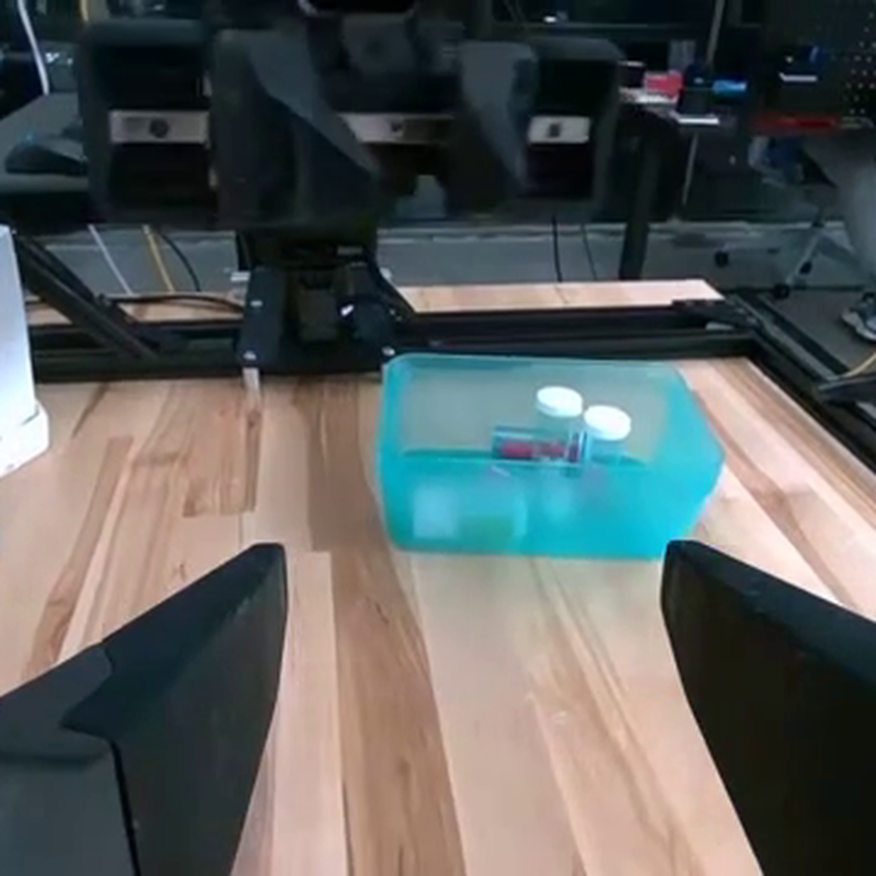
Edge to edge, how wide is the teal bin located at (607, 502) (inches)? ~6.9 inches
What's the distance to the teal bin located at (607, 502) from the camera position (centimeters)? ~41.3 centimeters
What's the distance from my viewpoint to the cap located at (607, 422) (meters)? ~0.438 meters
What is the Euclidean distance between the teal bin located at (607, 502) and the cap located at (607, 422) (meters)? ~0.050 meters
